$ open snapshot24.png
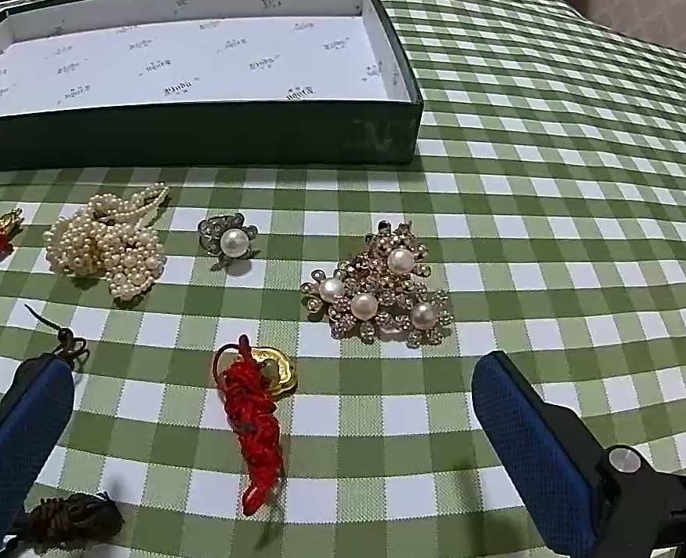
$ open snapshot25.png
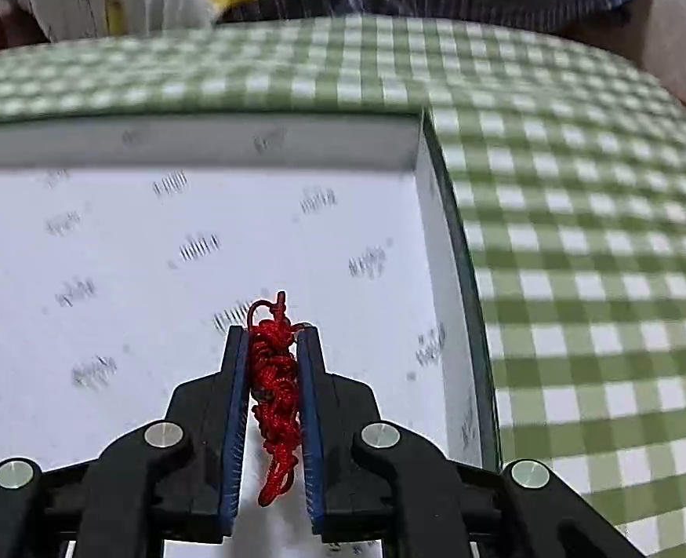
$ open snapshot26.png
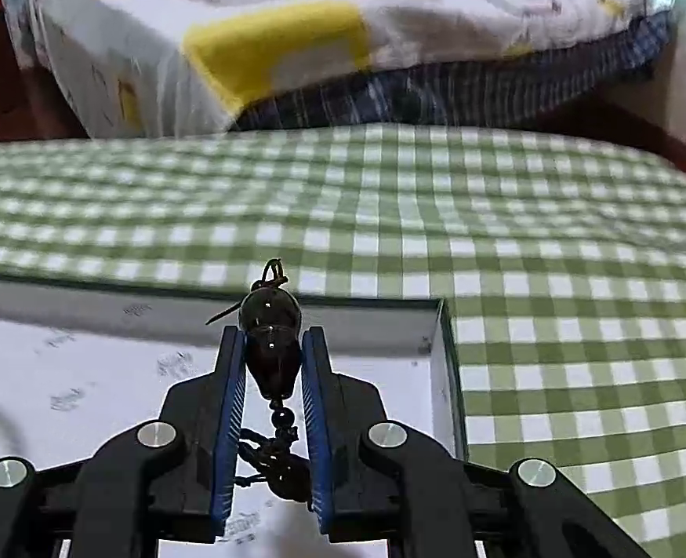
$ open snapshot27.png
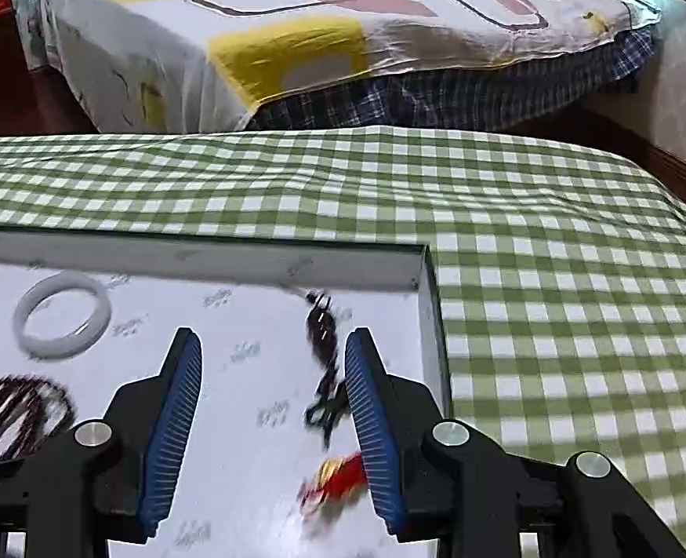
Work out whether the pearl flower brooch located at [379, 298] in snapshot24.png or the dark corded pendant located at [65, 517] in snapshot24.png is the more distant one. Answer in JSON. {"estimate": "pearl flower brooch"}
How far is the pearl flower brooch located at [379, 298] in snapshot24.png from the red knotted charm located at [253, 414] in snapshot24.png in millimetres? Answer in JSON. {"estimate_mm": 59}
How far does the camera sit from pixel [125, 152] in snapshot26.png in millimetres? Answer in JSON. {"estimate_mm": 408}
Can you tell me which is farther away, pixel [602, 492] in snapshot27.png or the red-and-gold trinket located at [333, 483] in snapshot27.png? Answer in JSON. {"estimate": "red-and-gold trinket located at [333, 483] in snapshot27.png"}
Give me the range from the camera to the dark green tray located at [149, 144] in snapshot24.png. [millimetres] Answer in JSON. {"estimate_mm": 213}
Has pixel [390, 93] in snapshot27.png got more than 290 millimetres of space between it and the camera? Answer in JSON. {"estimate": true}
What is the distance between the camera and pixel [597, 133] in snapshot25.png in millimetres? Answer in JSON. {"estimate_mm": 279}
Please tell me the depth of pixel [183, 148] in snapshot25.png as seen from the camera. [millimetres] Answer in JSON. {"estimate_mm": 233}
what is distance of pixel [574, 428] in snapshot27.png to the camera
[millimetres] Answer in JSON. {"estimate_mm": 237}
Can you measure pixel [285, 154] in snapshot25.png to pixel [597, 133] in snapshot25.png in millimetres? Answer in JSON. {"estimate_mm": 207}
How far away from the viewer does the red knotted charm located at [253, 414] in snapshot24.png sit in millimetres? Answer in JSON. {"estimate_mm": 140}
